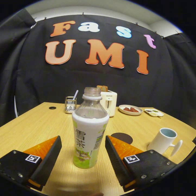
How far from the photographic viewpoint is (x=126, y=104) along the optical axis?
795mm

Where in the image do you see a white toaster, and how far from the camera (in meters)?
(109, 102), 0.446 meters

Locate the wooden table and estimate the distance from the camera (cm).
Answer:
(36, 127), 27.8 cm

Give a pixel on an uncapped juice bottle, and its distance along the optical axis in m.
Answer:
[89,127], 0.108 m

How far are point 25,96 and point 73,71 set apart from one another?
20.25 inches

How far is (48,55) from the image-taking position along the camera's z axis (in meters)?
0.608

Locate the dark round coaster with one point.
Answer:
(123, 137)

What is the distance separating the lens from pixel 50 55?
2.006ft

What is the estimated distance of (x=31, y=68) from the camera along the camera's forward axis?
1.959ft

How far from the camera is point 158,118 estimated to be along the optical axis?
19.15 inches

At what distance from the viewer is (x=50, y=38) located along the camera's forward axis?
56.9 cm

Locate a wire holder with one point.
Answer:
(70, 104)

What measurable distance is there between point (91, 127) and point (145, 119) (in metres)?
0.468

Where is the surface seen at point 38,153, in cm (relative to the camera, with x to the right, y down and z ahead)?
(-6.9, 7.7, 6.9)

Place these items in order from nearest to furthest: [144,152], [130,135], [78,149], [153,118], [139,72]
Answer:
1. [144,152]
2. [78,149]
3. [130,135]
4. [153,118]
5. [139,72]

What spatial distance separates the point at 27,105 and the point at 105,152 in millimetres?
803

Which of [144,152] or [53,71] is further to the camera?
[53,71]

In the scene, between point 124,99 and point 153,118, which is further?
point 124,99

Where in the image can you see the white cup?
(164, 141)

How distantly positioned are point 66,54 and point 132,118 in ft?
2.375

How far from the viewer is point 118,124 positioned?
0.390 m

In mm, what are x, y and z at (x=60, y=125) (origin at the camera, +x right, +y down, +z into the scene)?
(-159, 135, 338)

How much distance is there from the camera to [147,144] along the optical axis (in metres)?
0.245
